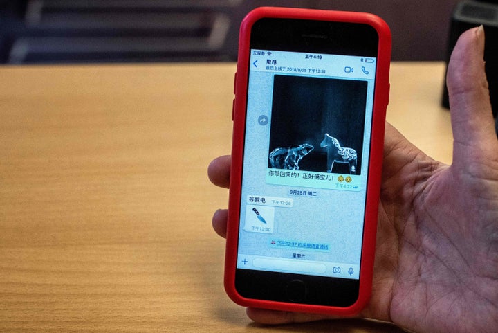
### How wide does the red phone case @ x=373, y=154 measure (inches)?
2.8

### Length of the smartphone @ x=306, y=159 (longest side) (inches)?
5.6

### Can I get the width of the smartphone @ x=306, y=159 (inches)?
2.7

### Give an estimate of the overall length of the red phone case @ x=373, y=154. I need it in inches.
5.5

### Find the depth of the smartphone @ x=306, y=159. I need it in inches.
18.3

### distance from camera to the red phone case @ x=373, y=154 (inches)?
18.1

